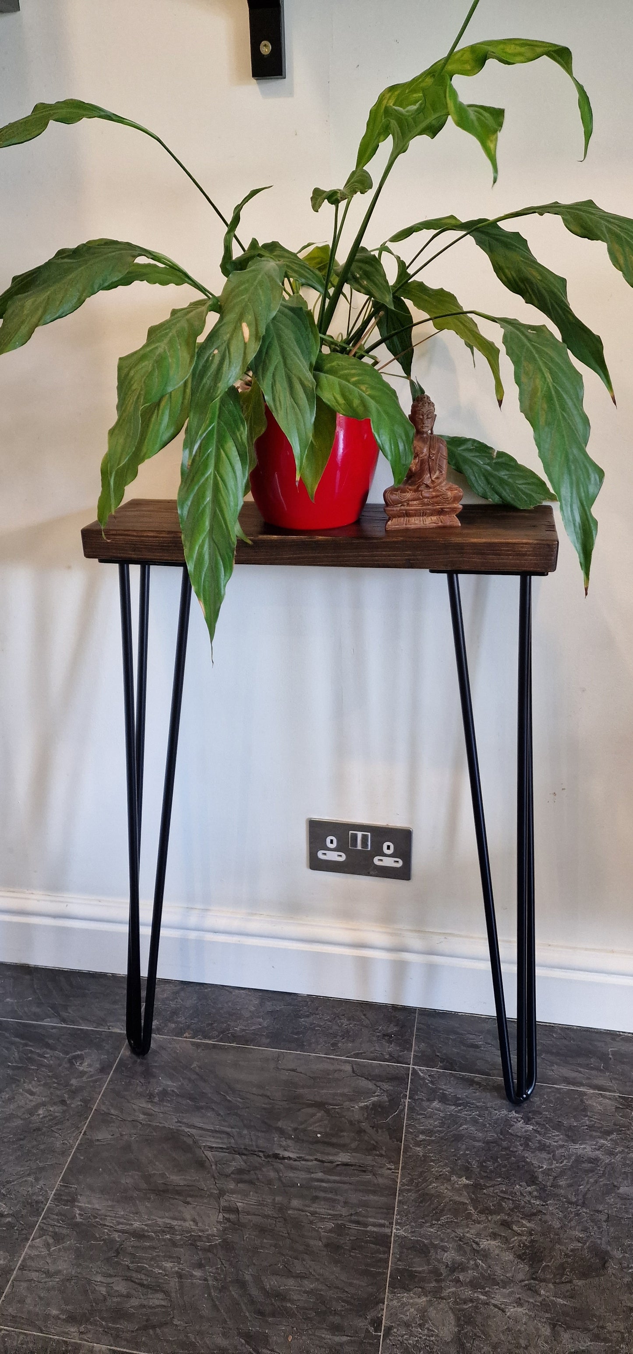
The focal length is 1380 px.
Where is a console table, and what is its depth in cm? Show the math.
Position in the image: (354, 551)
Endpoints: (248, 503), (533, 1088)
Size in pixels = √((533 - 248)² + (1088 - 503)²) = 651 px
Physical size ≈ 85.8 cm
Depth = focal length × physical size / size in pixels = 1380 × 85.8 / 651 = 181.9 cm
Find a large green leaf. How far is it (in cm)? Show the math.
Position in the image: (556, 426)
Endpoints: (529, 325), (586, 585)
Size in pixels = √((586 - 529)² + (585 - 325)²) = 266 px
Physical size ≈ 30.6 cm
Depth = focal length × physical size / size in pixels = 1380 × 30.6 / 266 = 158.8 cm
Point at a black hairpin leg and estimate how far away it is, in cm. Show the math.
Position in the image: (523, 853)
Endpoints: (450, 573), (523, 1097)
Size in pixels = √((523 - 450)² + (1097 - 573)²) = 529 px
Physical size ≈ 76.7 cm
Depth = focal length × physical size / size in pixels = 1380 × 76.7 / 529 = 200.1 cm
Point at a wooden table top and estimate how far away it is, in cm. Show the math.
Position in the image: (342, 543)
Endpoints: (82, 535), (557, 543)
Size in pixels = √((557 - 82)² + (543 - 535)²) = 475 px
Physical size ≈ 61.6 cm
Depth = focal length × physical size / size in pixels = 1380 × 61.6 / 475 = 179.0 cm
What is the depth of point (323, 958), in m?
2.313
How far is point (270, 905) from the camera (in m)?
2.332
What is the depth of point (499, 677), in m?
2.105
